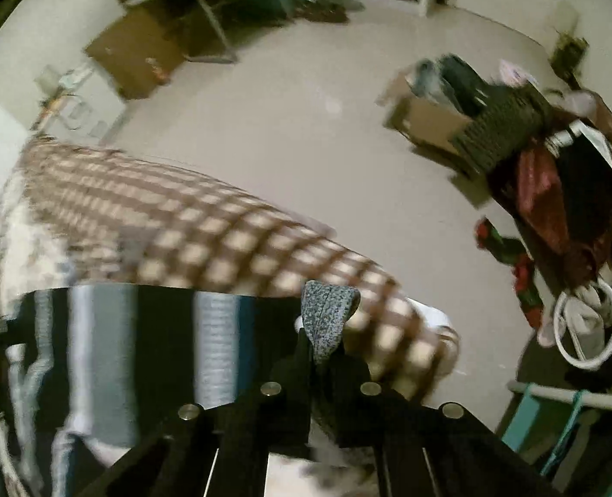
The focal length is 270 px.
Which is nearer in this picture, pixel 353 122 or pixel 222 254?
pixel 222 254

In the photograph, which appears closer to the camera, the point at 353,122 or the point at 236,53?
the point at 353,122

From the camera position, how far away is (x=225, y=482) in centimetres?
4.0

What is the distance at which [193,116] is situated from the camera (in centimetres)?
87.1

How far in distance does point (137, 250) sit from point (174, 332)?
92 mm

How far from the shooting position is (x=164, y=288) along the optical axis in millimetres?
194

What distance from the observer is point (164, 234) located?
8.73 inches

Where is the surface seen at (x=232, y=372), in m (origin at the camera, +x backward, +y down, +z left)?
(-0.175, 0.089, 0.055)

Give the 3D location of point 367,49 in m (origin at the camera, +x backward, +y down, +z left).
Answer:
(-0.871, -0.846, -0.241)

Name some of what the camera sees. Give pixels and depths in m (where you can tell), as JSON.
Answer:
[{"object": "drying rack", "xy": [581, 406]}, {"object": "cardboard box", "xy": [430, 117], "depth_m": 0.571}, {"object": "sleeve", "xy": [149, 346], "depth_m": 0.177}]

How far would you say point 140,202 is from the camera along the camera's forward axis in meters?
0.246

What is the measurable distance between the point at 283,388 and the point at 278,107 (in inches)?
34.71

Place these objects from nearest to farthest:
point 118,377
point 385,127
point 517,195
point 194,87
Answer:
point 118,377
point 517,195
point 385,127
point 194,87

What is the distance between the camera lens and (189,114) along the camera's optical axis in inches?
34.86

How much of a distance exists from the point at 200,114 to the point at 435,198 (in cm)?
85.6

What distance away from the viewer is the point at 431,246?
1.809ft

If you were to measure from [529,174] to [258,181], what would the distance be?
0.693 m

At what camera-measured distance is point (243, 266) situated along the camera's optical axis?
0.208 meters
